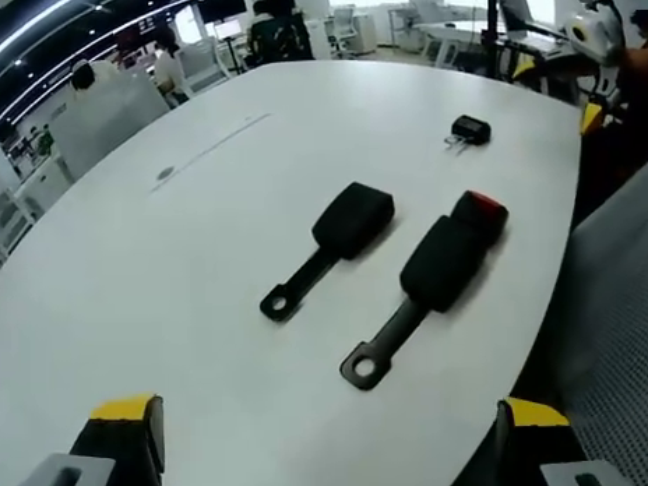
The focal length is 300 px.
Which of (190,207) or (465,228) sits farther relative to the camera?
(190,207)

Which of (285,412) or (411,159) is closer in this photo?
(285,412)

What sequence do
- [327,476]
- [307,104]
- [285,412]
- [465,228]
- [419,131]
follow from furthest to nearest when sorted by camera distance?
1. [307,104]
2. [419,131]
3. [465,228]
4. [285,412]
5. [327,476]

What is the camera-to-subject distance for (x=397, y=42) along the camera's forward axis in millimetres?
3450

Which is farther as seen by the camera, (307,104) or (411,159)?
(307,104)

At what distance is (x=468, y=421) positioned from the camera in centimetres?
15.8

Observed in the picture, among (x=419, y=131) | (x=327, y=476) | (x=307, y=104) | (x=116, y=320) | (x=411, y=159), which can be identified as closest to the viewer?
(x=327, y=476)

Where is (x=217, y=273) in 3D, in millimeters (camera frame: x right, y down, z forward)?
(-112, 31, 294)

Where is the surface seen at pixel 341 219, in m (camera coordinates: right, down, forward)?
(0.016, -0.021, 0.269)

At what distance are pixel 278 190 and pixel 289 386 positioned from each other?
0.792 feet

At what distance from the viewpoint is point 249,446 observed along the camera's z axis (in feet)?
0.570

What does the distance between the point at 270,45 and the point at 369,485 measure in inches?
113.47

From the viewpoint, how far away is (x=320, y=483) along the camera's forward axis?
14.9 centimetres

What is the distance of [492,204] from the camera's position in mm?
240

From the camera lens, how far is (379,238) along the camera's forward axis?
0.929 feet

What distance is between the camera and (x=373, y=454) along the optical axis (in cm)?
15.8

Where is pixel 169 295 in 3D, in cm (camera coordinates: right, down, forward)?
(-16.7, 5.5, 28.6)

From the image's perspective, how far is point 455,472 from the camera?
13.5 cm

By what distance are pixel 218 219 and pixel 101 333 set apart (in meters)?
0.209

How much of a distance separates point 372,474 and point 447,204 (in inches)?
10.34

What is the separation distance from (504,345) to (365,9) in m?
4.938

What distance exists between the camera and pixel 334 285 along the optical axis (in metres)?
0.257

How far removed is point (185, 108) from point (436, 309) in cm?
93.6
